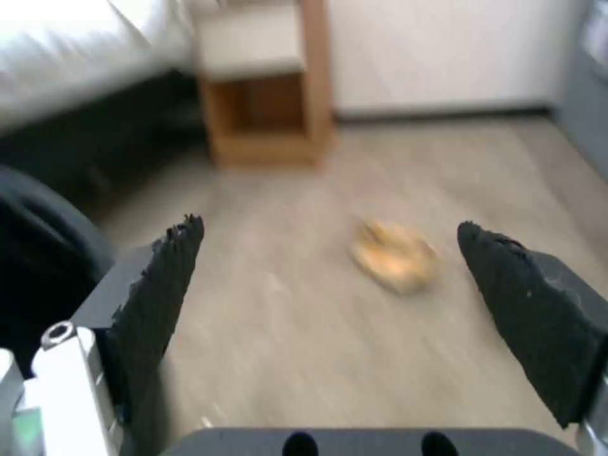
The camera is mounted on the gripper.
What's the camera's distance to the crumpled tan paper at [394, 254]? Depth: 629 mm.
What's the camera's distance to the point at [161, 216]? Depth: 950 mm.
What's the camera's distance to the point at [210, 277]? Depth: 711 mm.
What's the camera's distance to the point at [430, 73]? Depth: 1228 mm.
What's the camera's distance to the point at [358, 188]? Depth: 911 mm.
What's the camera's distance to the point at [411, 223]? Depth: 760 mm.
